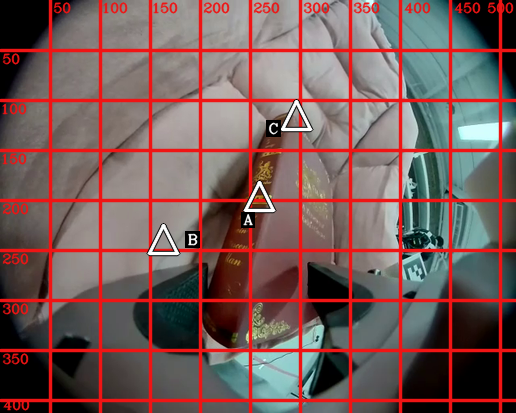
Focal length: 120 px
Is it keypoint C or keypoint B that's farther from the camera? Keypoint C.
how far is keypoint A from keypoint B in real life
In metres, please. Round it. 0.07 m.
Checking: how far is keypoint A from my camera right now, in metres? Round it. 0.10 m.
